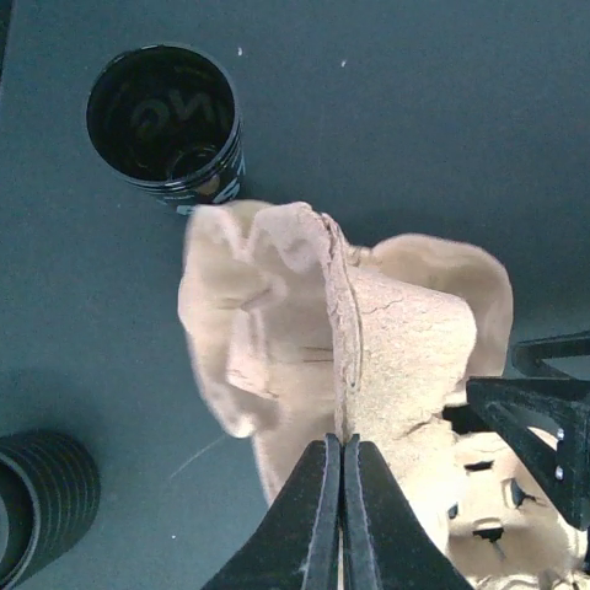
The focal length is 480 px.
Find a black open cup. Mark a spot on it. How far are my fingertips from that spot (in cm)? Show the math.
Where the fingertips would meet: pixel (342, 464), depth ≈ 9.6 cm
Black open cup: pixel (165, 117), depth ≈ 33.0 cm
Forward = object depth - fingertip depth = 33.0 - 9.6 = 23.4 cm
Right of the fingertips ≈ -12.0 cm
Down from the fingertips ≈ -15.7 cm
Total distance = √(forward² + right² + down²) = √(23.4² + (-12.0)² + (-15.7)²) = 30.6 cm
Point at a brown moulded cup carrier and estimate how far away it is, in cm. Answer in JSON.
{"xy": [312, 321], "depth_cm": 14.1}
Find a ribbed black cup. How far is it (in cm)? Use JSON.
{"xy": [17, 491], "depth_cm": 26.6}
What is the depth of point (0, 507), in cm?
25.4
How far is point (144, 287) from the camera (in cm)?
36.3
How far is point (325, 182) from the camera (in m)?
0.38
